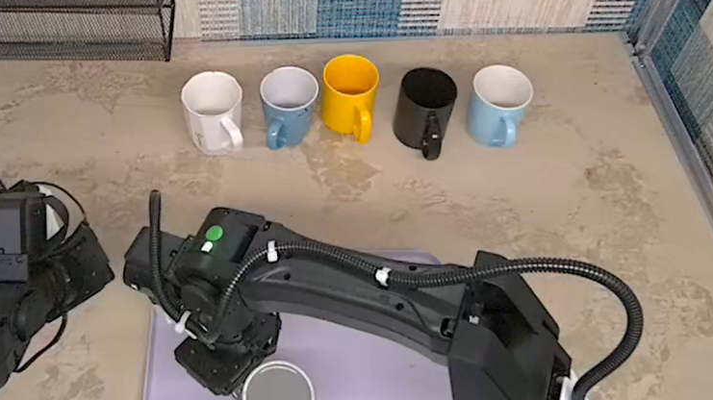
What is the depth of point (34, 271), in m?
0.706
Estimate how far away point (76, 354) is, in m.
0.900
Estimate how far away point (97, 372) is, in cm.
88.8
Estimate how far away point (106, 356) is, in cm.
89.4
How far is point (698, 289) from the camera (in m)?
0.948
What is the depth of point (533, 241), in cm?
100.0
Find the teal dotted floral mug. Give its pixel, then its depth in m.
(289, 92), 1.070 m
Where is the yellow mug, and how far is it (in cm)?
(349, 85), 104.7 cm
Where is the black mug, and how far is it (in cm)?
(424, 102), 102.4 cm
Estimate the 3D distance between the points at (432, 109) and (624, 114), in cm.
34.4
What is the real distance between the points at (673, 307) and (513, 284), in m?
0.527
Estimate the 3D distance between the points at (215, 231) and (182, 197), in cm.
43.2
